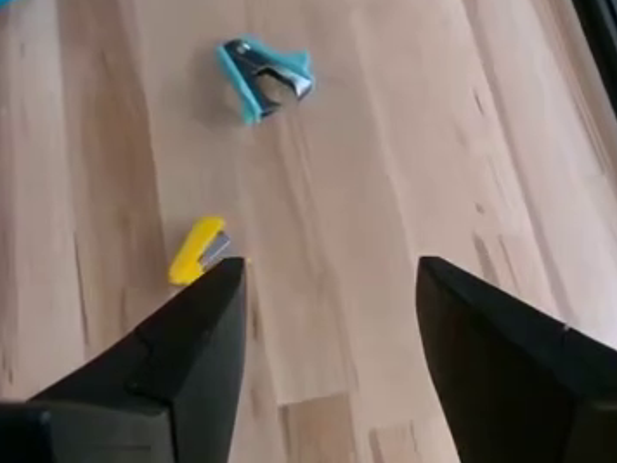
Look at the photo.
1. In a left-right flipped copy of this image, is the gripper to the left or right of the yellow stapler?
Left
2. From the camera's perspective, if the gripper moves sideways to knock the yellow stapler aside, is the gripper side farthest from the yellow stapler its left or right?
Right
